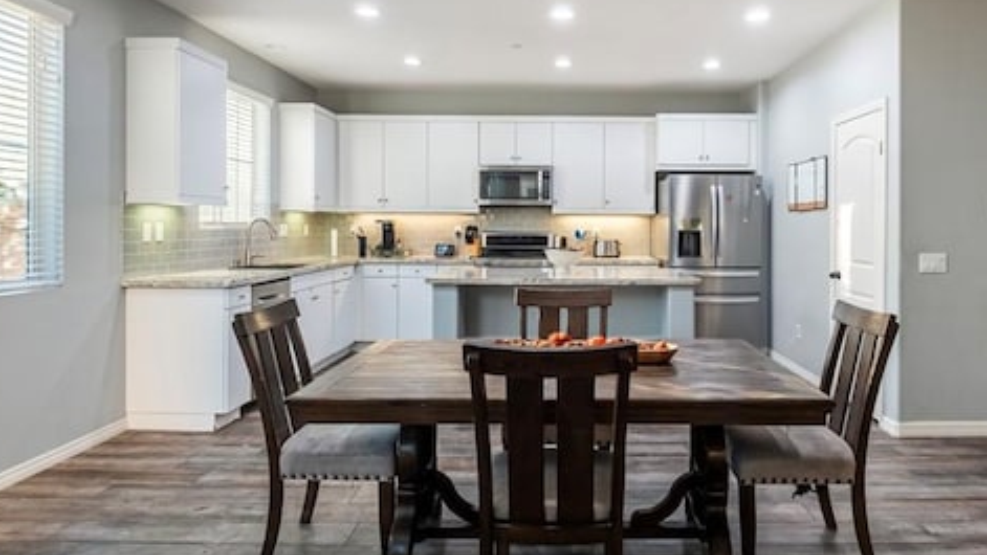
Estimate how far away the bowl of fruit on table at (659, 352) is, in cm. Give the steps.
Edges: (636, 350), (677, 350)
Actual size ~ 15.7 cm
Size in the image = 677 - 636 = 41 px
Focal length ~ 700 px
Distance from the camera = focal length * actual size / size in the image = 700 * 15.7 / 41 = 268.0 cm
